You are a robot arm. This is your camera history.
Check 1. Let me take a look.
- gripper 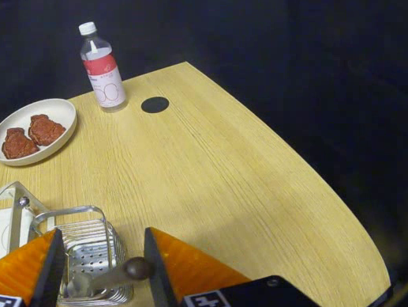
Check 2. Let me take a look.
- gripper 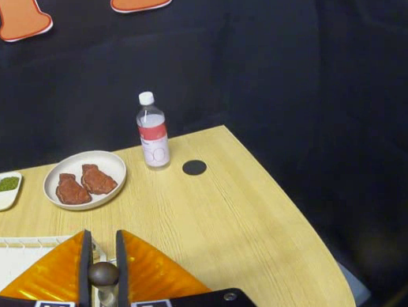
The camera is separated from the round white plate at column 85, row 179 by 51.0 centimeters.
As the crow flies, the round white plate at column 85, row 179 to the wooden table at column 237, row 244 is 34.7 centimeters.
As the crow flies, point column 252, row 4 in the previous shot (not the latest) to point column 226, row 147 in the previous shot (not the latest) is 41.9 centimeters.
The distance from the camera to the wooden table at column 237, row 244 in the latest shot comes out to 39.1 centimeters.
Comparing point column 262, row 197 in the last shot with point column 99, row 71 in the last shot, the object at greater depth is point column 99, row 71 in the last shot.
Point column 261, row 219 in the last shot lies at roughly 42.8 centimeters from the camera.
